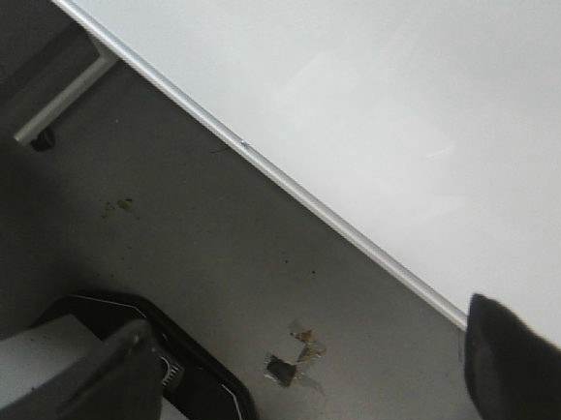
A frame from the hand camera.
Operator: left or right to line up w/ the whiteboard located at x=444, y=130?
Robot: Right.
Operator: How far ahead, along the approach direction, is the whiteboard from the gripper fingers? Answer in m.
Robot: 0.251m.
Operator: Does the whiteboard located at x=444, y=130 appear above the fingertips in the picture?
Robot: Yes.
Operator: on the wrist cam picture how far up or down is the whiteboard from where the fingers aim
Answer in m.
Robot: 0.011m up.
